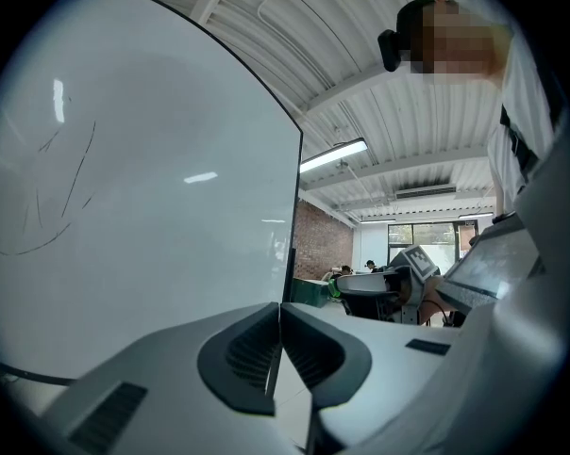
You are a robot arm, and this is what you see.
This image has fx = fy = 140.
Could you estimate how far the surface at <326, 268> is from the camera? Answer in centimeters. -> About 431 cm
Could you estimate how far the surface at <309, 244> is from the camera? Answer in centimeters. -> About 373 cm
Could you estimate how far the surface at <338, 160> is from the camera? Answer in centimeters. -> About 236 cm
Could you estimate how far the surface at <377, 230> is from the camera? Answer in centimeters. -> About 476 cm
